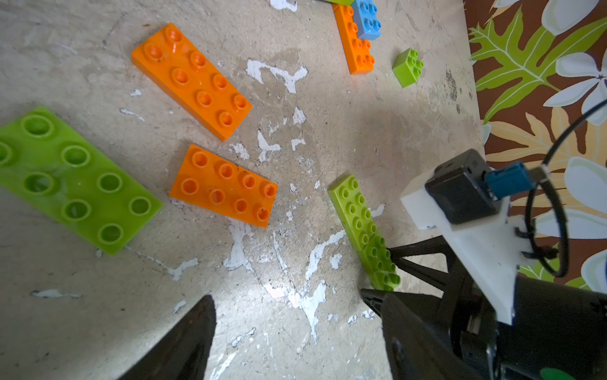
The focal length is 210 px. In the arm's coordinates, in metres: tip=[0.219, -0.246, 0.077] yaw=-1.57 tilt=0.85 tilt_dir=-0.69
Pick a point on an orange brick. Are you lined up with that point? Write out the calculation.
Orange brick: at (169, 60)
Where the gripper would land if lowered vertically: (245, 277)
Gap right in the image ≈ -0.055 m
Gap up in the image ≈ 0.122 m
Image right, in the arm's axes = (cos(yaw), sin(yaw)) = (cos(-1.57), sin(-1.57)) = (0.001, -1.000)
Image up, in the arm's axes = (-sin(yaw), cos(yaw)) = (1.000, 0.001)
Move = gap right * image right + gap up * image up = -0.055 * (0.001, -1.000) + 0.122 * (1.000, 0.001) = (0.122, 0.055) m
Goal = tip + move = (0.219, -0.246) + (0.122, 0.055) = (0.341, -0.191) m
Distance to move = sqrt(0.122^2 + 0.055^2) = 0.134 m
Lined up (within 0.02 m)? 0.134 >= 0.02, so no
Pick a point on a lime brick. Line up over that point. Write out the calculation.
Lime brick: at (55, 170)
Where the gripper would land if lowered vertically: (245, 277)
Gap right in the image ≈ -0.093 m
Gap up in the image ≈ 0.056 m
Image right, in the arm's axes = (cos(yaw), sin(yaw)) = (cos(-1.57), sin(-1.57)) = (0.001, -1.000)
Image up, in the arm's axes = (-sin(yaw), cos(yaw)) = (1.000, 0.001)
Move = gap right * image right + gap up * image up = -0.093 * (0.001, -1.000) + 0.056 * (1.000, 0.001) = (0.056, 0.093) m
Goal = tip + move = (0.219, -0.246) + (0.056, 0.093) = (0.275, -0.153) m
Distance to move = sqrt(0.056^2 + 0.093^2) = 0.109 m
Lined up before moving (within 0.02 m)? 0.109 >= 0.02, so no
